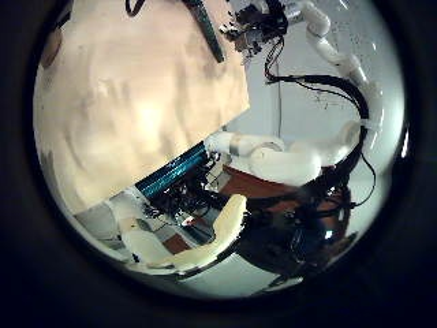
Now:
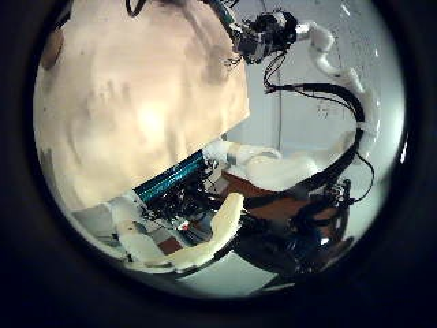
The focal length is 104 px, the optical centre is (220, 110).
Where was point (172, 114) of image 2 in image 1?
[171, 108]
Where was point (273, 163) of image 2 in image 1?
[277, 155]
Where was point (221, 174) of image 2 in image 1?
[223, 168]
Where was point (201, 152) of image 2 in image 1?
[202, 144]
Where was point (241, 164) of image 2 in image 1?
[243, 156]
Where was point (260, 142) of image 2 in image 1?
[261, 132]
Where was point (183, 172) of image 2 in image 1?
[185, 166]
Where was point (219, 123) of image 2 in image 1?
[218, 116]
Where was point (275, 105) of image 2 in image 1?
[274, 96]
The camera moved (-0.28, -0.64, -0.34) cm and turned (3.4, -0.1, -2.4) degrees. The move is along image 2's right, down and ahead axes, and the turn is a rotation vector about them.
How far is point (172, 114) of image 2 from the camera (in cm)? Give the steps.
Match in image 1: (171, 108)
Lens distortion: small
With the camera's turn undone = (171, 108) rotated by (-3.4, 0.1, 2.4) degrees = (171, 112)
Shift in y = 112 - 114 = -2 px, too small to triangulate
Depth ≈ 30.3 cm
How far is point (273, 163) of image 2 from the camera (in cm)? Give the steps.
Match in image 1: (277, 155)
Lens distortion: too large to triangulate
Depth ≈ 25.1 cm
